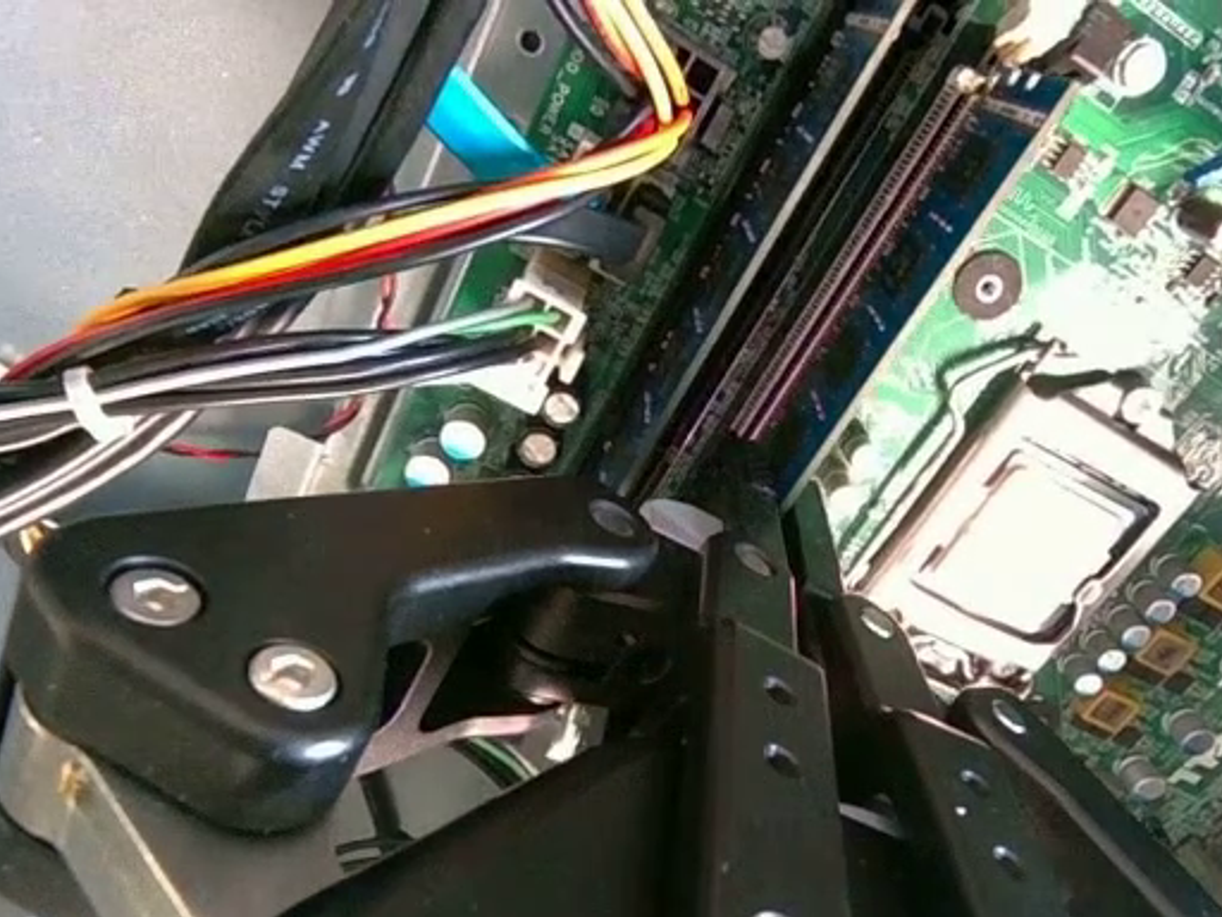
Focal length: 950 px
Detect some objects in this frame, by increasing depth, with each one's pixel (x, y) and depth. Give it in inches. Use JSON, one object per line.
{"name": "black sleeved cable", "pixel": [361, 94], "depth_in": 3.8}
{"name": "white cable tie", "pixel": [84, 404], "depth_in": 4.3}
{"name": "multicolored power cable", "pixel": [640, 48], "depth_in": 4.3}
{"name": "blue flat cable", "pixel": [464, 118], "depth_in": 4.3}
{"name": "green motherboard", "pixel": [736, 56], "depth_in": 5.4}

